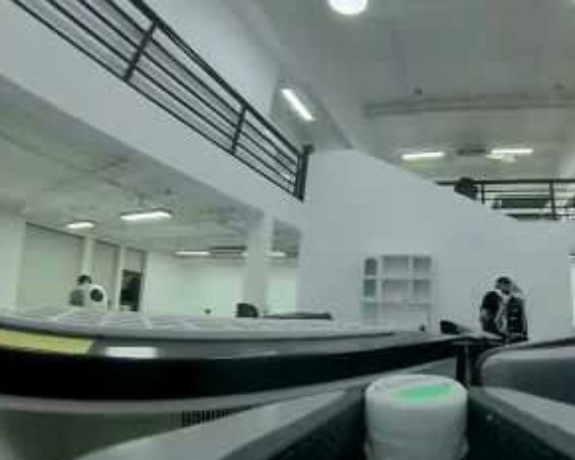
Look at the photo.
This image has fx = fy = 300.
[request] In this picture, how far from the camera is point [147, 187]?
A. 426 centimetres
B. 292 centimetres
[reply] A
[request] Order point [189, 30] and point [330, 42] by distance to the camera: which is closest?
A. point [330, 42]
B. point [189, 30]
[reply] B
[request] Point [330, 42] from point [288, 94], distance?
A. 131 centimetres
B. 257 centimetres
[reply] A
[request] closer to camera: point [363, 165] or point [288, 94]?
A. point [288, 94]
B. point [363, 165]
[reply] B
[request] What's the spatial distance between point [189, 30] and point [574, 119]?
A. 366 centimetres
B. 787 centimetres
[reply] B
[request] Check: point [574, 119] nearer than 1100 centimetres to camera?
A. No
B. Yes
[reply] B
[request] From where this photo was taken, how far away is point [379, 219]?
A. 429 centimetres
B. 833 centimetres
[reply] A
[request] What distance is there between point [379, 219] and point [363, 165]?
A. 101 centimetres
B. 147 centimetres
C. 69 centimetres
[reply] A
